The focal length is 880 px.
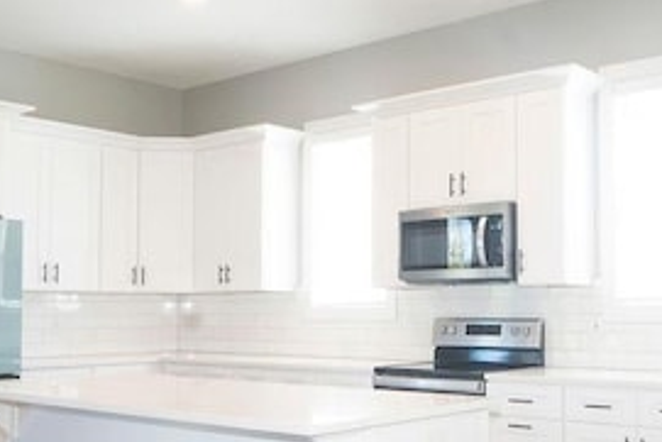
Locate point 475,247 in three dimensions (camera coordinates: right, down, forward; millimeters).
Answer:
(784, 147, 4694)

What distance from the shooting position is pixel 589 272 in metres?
4.53

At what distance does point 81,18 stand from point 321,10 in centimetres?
144

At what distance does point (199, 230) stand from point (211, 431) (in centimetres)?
352

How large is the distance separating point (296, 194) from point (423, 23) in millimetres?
1540

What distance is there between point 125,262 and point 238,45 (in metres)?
1.73

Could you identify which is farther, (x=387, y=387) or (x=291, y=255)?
(x=291, y=255)

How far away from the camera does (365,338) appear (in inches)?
226

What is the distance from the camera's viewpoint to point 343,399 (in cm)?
311

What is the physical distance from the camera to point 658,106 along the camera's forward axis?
4.42 metres

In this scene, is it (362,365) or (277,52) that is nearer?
(362,365)

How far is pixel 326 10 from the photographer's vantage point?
5.27 metres

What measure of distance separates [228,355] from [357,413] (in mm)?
3943

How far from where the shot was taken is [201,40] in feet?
19.5

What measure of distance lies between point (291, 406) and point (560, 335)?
2272mm

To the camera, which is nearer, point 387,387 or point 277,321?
point 387,387

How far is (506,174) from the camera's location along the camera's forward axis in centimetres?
465

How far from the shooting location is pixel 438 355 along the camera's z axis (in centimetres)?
514

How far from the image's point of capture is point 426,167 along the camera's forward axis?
5.04 m

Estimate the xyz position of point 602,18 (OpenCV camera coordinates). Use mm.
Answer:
(1469, -1094, 4678)

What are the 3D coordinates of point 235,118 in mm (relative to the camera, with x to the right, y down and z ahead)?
(-702, -771, 6860)
